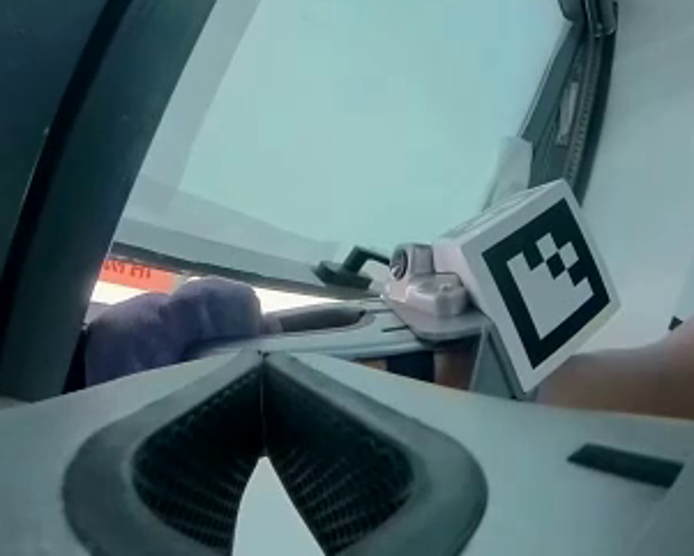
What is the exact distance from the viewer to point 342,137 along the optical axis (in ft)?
1.38

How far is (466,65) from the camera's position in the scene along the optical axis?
51.3 centimetres

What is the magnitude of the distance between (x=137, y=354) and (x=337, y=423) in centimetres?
9.9

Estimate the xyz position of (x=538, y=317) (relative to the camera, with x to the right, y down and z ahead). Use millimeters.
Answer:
(76, 18, 141)

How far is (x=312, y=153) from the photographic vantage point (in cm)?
40.3

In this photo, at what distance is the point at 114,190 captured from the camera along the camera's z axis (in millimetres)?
105

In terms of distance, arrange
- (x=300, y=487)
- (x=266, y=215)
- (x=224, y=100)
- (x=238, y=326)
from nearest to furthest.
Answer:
(x=300, y=487) → (x=238, y=326) → (x=224, y=100) → (x=266, y=215)

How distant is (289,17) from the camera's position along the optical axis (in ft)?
0.92

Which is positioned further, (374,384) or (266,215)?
(266,215)

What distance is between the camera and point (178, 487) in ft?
0.25

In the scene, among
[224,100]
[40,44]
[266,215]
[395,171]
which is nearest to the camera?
[40,44]

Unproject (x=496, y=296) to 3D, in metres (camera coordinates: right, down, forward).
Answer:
(0.058, 0.009, 0.139)

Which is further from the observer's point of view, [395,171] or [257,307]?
[395,171]

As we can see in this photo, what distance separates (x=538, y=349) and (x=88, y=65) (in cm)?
19.4

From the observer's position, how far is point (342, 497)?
0.296 feet

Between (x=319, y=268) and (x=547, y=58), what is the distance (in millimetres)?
754

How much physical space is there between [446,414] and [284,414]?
0.147 feet

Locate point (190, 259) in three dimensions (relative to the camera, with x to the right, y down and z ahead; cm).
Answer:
(-15.2, -1.3, 32.1)

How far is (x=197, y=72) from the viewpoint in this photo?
0.832 feet

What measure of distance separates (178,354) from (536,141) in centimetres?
85.2

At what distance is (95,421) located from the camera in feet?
0.21

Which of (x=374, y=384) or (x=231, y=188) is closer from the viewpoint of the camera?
(x=374, y=384)

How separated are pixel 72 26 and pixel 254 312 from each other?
0.14m
